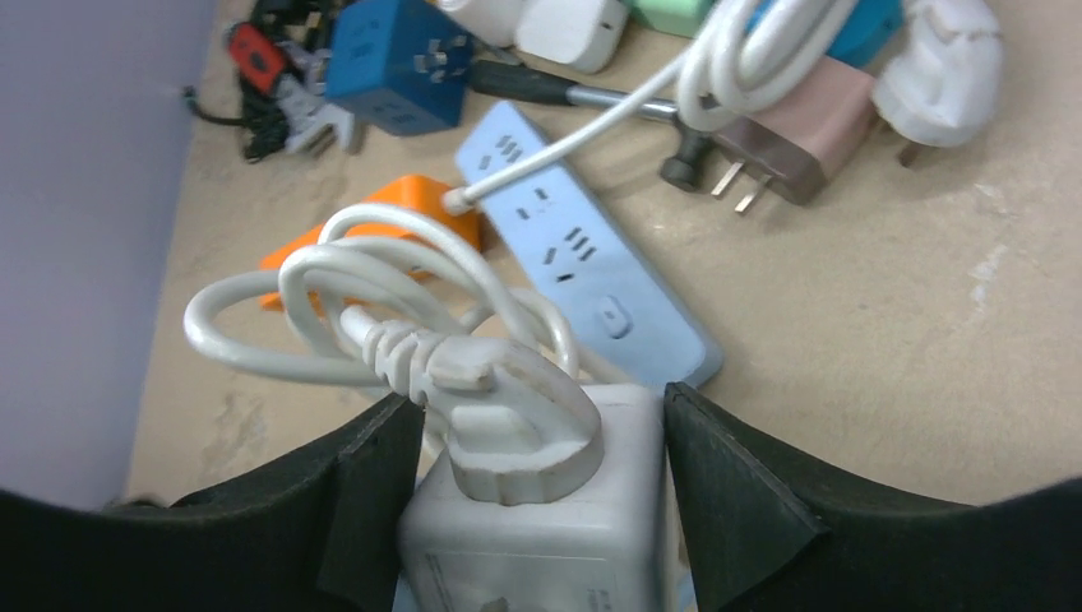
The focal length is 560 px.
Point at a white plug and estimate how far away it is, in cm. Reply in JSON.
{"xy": [937, 88], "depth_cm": 16.5}
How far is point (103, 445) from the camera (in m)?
0.535
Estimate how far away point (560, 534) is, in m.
0.100
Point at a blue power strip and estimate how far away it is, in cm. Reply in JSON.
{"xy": [587, 270], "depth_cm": 23.2}
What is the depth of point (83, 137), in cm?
53.6
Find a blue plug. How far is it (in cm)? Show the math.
Location: (400, 47)
Edge pixels: (332, 55), (465, 76)
Size in the image = √((465 − 332)² + (76 − 55)²) = 135 px
True size ≈ 7.7 cm
Distance from the camera = focal length × true size / size in the image = 560 × 7.7 / 135 = 31.9 cm
